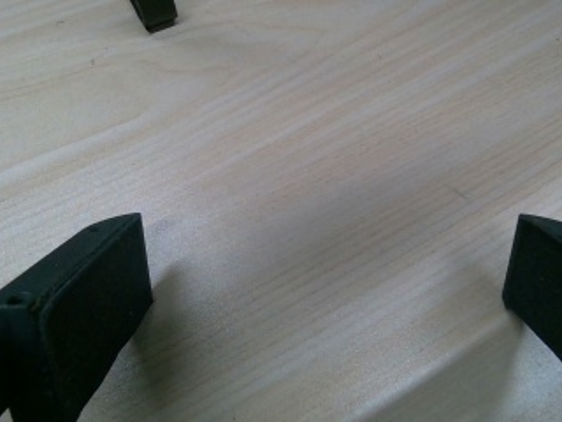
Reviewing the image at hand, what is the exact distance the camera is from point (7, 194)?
115mm

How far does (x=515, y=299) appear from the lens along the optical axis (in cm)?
9.2

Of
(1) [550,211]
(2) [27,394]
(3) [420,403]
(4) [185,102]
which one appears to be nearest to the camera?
(2) [27,394]

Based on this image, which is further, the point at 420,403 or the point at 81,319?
the point at 420,403

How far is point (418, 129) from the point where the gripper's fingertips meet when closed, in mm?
46

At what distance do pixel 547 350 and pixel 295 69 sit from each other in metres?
0.112

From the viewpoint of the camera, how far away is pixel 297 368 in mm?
91

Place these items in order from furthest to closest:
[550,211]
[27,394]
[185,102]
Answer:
[185,102] → [550,211] → [27,394]

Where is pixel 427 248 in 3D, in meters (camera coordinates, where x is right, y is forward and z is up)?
(0.040, 0.103, -0.010)

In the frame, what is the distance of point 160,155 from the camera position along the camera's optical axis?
0.119 metres

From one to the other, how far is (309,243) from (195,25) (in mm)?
97

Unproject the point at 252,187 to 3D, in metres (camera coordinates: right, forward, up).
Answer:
(-0.008, 0.113, 0.007)

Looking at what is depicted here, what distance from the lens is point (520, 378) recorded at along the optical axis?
0.088 m

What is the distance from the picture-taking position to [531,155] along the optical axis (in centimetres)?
11.5

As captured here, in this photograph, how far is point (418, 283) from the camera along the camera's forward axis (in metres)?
0.099

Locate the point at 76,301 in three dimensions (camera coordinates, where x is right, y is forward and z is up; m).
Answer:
(-0.033, 0.062, -0.015)

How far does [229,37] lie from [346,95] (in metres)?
0.050

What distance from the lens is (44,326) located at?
5.5 cm

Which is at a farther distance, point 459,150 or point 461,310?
point 459,150

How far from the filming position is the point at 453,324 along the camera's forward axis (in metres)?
0.094

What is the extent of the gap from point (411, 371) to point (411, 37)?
0.377 ft

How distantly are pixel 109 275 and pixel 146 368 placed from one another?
0.033m

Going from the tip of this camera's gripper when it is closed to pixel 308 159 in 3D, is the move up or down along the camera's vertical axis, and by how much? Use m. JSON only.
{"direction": "up", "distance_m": 0.023}

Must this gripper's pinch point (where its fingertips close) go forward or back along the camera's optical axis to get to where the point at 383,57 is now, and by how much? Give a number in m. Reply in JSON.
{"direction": "forward", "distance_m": 0.022}

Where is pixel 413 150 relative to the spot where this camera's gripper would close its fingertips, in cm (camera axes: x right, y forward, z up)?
(2.8, 0.4, 2.6)

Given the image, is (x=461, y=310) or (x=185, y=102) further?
(x=185, y=102)

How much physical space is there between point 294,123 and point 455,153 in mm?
51
